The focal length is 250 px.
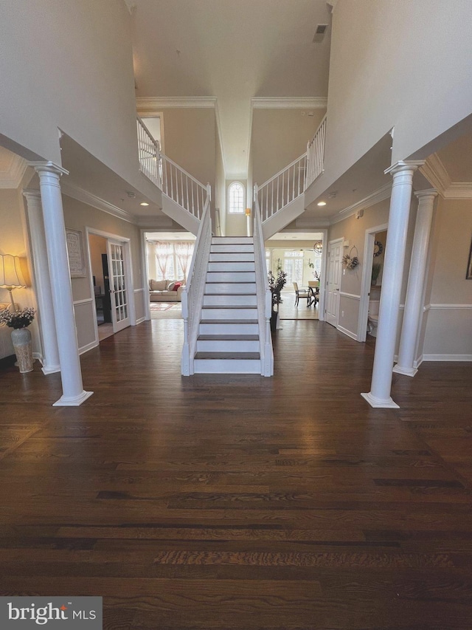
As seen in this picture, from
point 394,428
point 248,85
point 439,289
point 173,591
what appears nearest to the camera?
point 173,591

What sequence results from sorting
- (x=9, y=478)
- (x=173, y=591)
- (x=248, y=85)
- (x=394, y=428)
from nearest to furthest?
1. (x=173, y=591)
2. (x=9, y=478)
3. (x=394, y=428)
4. (x=248, y=85)

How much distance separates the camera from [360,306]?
4.85 meters

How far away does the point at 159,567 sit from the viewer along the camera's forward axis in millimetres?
1189

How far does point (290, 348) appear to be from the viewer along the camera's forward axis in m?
4.47

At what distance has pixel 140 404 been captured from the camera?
8.60 feet

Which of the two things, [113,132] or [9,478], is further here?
[113,132]

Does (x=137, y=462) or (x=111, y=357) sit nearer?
(x=137, y=462)

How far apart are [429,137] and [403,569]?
2.68 metres

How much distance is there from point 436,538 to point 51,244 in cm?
353

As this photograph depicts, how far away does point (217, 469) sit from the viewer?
177cm

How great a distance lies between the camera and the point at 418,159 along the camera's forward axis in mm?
2160

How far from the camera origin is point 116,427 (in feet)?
7.36

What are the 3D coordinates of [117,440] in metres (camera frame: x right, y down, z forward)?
(-0.98, 1.04, 2.07)

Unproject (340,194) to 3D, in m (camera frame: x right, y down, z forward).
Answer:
(1.73, -2.00, 4.17)

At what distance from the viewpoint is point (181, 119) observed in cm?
605

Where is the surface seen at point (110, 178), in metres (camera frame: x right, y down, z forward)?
(-1.73, -1.89, 3.48)

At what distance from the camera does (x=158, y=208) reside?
17.1 feet

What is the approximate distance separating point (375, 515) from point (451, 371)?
296 centimetres

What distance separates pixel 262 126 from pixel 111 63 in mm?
3977

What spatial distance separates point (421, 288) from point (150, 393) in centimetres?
356

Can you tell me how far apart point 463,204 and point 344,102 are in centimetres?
211

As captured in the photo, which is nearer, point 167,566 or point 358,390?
point 167,566
